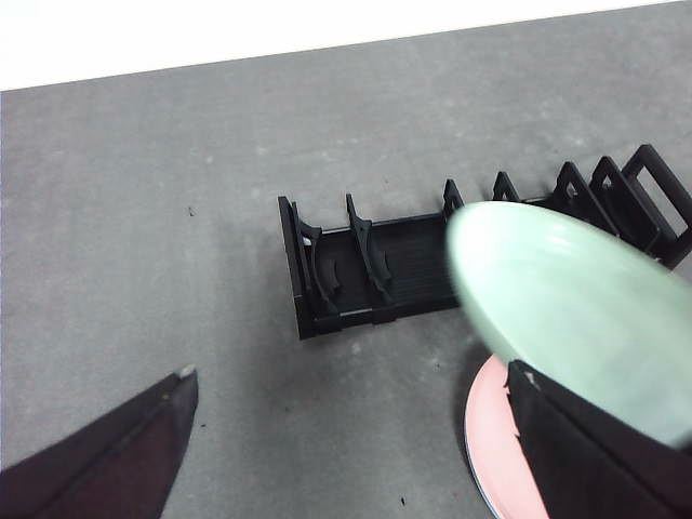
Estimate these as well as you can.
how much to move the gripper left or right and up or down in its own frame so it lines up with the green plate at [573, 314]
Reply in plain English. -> In the gripper frame, pointing the fingers straight at the green plate at [573, 314] calls for a shift of 0.147 m right and 0.080 m down.
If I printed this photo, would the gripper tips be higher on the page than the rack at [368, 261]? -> No.
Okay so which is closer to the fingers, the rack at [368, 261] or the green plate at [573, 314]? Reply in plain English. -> If you compare the rack at [368, 261] and the green plate at [573, 314], the one nearest the gripper jaws is the green plate.
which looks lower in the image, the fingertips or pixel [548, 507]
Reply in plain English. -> Pixel [548, 507] is lower in the image.
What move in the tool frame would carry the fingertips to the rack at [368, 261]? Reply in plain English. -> The TCP reaches the rack at [368, 261] after a tool-frame translation of 0.013 m right, 0.108 m down and 0.370 m forward.
